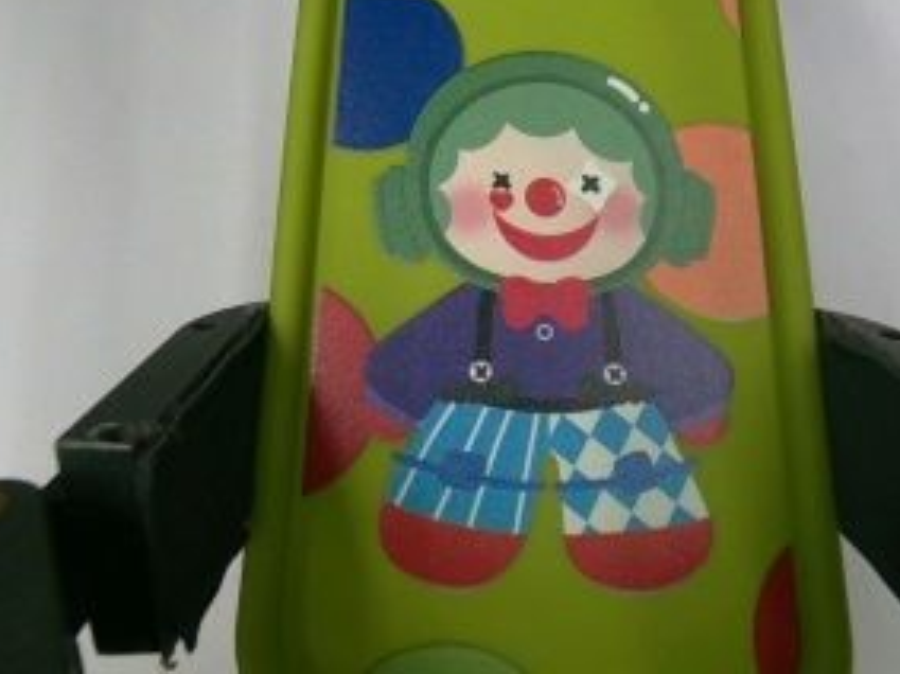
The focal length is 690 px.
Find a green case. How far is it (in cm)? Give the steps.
Pixel: (545, 494)
Endpoints: (275, 292), (809, 292)
Size in pixels = 809 - 275 = 534 px
True size: about 6.5 cm
Distance = focal length * true size / size in pixels = 690 * 6.5 / 534 = 8.4 cm
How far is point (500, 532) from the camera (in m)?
0.077
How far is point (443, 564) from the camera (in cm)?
7.6
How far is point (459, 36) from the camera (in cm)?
9.5
